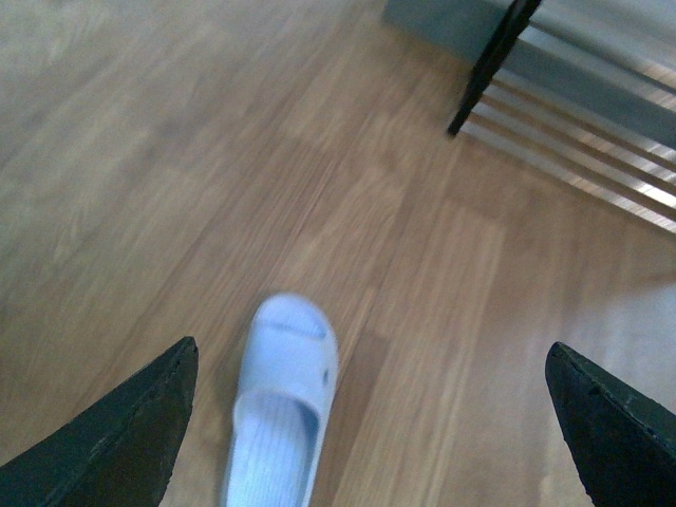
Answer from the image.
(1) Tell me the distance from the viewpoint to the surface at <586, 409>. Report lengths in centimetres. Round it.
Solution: It's 8cm away.
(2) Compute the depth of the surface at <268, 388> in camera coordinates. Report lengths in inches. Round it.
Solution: Roughly 16in from the viewpoint.
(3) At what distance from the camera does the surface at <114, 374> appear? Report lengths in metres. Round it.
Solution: Close to 0.43m.
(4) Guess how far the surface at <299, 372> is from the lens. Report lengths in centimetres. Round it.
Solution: I'd say 42cm.
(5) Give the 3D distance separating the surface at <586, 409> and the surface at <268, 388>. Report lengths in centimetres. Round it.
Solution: My estimate is 35cm.
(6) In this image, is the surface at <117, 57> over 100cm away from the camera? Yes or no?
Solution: no
